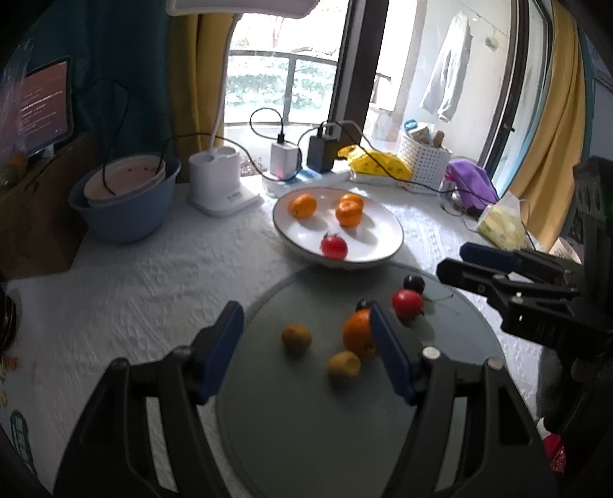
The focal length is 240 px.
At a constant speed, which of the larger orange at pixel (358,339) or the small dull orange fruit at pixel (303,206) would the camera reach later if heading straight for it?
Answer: the small dull orange fruit
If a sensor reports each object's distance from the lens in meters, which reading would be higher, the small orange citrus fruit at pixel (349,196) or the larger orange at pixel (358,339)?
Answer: the small orange citrus fruit
